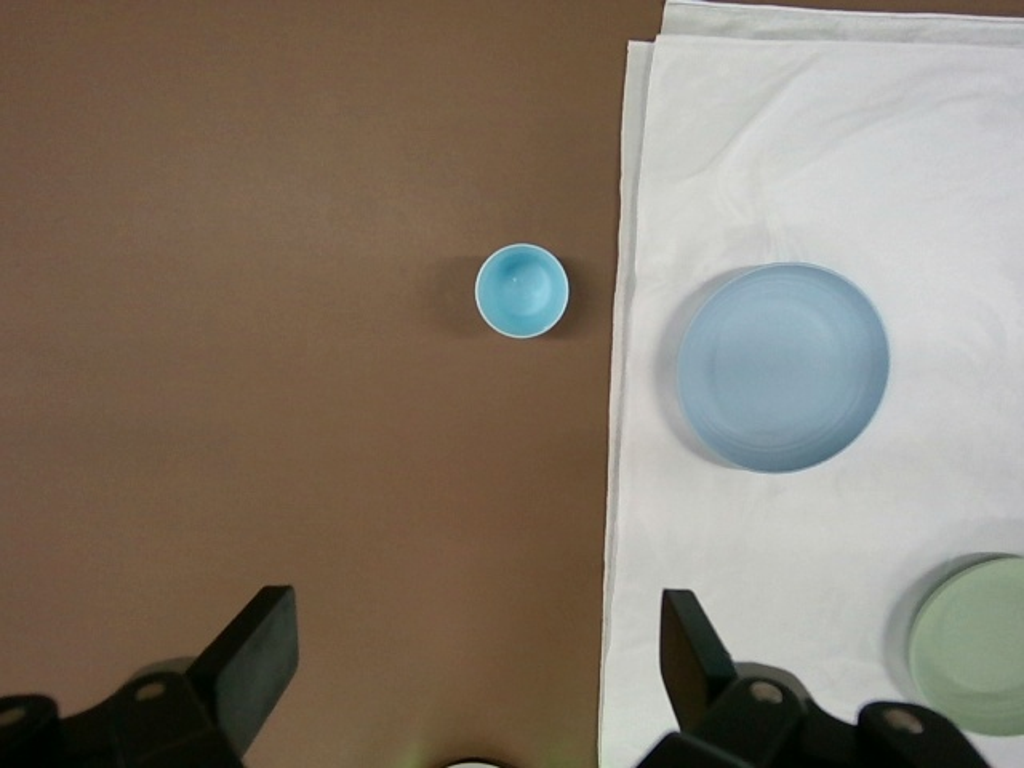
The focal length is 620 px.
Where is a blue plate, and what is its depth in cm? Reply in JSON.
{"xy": [784, 356], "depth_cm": 58.9}
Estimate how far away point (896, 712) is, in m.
0.097
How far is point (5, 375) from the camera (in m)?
0.603
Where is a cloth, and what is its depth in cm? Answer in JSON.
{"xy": [858, 156], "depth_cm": 56.2}
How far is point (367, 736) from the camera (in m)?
0.670
